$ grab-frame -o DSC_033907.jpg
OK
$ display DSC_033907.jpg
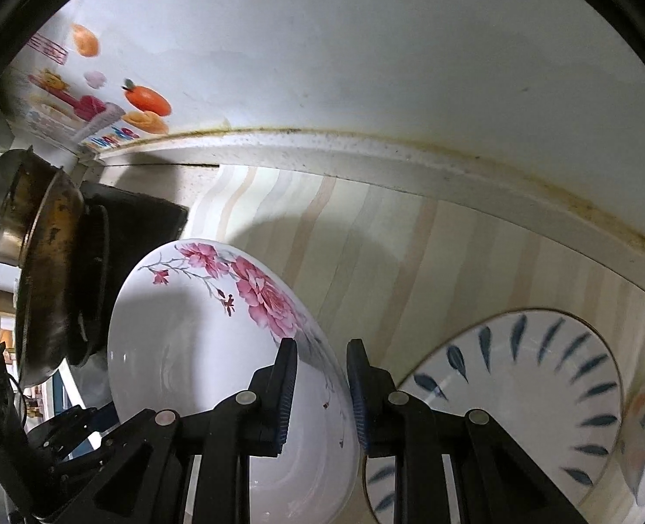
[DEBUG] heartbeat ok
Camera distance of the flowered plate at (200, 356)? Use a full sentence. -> The flowered plate at (200, 356) is at a depth of 15.3 centimeters.
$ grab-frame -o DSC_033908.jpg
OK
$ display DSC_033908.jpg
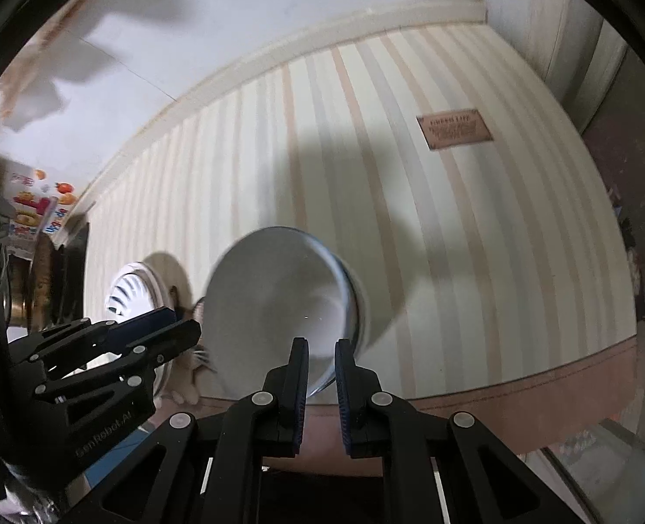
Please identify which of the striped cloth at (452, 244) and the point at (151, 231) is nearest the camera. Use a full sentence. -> Looking at the striped cloth at (452, 244) and the point at (151, 231), the camera sits closer to the striped cloth at (452, 244).
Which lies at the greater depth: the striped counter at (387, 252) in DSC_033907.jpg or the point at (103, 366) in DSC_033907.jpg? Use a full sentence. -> Measured from the camera, the farther of the striped counter at (387, 252) in DSC_033907.jpg and the point at (103, 366) in DSC_033907.jpg is the point at (103, 366) in DSC_033907.jpg.
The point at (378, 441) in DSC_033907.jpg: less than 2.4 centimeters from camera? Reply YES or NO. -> NO.
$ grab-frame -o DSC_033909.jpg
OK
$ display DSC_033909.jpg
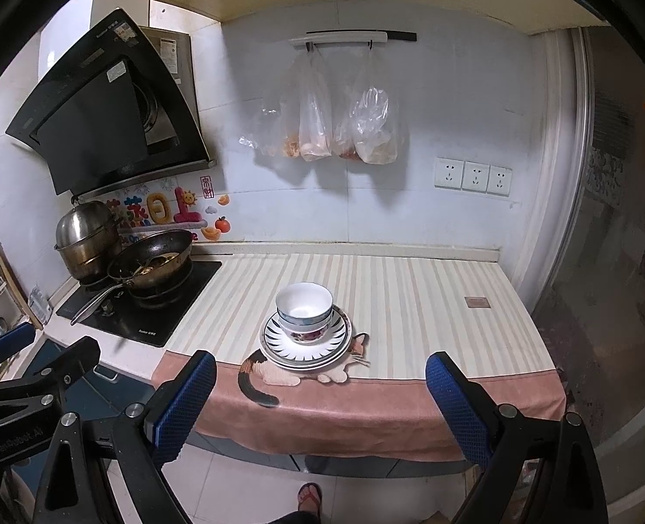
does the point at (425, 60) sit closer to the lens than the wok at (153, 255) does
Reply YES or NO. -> YES.
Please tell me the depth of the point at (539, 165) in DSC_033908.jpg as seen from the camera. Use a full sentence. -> Seen from the camera, the point at (539, 165) in DSC_033908.jpg lies at a depth of 19.7 centimeters.
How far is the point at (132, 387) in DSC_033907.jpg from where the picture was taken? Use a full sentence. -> The depth at the point at (132, 387) in DSC_033907.jpg is 14.9 centimeters.
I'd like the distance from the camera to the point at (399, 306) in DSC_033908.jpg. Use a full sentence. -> The camera is separated from the point at (399, 306) in DSC_033908.jpg by 22.8 centimeters.
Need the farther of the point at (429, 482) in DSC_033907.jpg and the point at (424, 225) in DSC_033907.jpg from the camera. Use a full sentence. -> Of the point at (429, 482) in DSC_033907.jpg and the point at (424, 225) in DSC_033907.jpg, the one with the larger depth is the point at (424, 225) in DSC_033907.jpg.
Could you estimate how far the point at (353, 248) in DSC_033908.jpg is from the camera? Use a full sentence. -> The point at (353, 248) in DSC_033908.jpg sits 25.2 centimeters from the camera.
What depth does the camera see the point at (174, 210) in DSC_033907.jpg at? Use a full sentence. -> Measured from the camera, the point at (174, 210) in DSC_033907.jpg is 28.0 centimeters away.
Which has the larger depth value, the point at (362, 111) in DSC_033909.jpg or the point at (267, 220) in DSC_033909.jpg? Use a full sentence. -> Comparing the point at (362, 111) in DSC_033909.jpg with the point at (267, 220) in DSC_033909.jpg, the object at greater depth is the point at (267, 220) in DSC_033909.jpg.
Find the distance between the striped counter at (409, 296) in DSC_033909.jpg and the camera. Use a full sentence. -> The striped counter at (409, 296) in DSC_033909.jpg lies at roughly 70.7 centimeters from the camera.
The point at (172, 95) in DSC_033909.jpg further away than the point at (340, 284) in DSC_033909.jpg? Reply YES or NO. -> NO.
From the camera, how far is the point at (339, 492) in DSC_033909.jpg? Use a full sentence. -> The point at (339, 492) in DSC_033909.jpg is at a depth of 80.3 centimeters.
